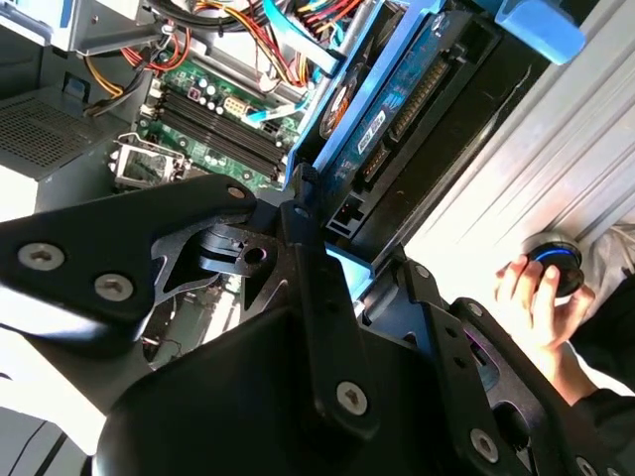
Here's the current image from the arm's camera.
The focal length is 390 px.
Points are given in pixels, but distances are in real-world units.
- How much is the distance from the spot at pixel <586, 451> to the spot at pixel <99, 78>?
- Just about 40.1 centimetres.
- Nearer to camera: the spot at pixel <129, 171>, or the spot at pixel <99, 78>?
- Should be the spot at pixel <99, 78>.
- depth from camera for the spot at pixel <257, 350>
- It's 7.2 centimetres away.
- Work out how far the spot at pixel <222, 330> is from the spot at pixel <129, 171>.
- Around 21.1 centimetres.
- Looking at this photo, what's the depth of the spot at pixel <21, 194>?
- That's 29.9 centimetres.
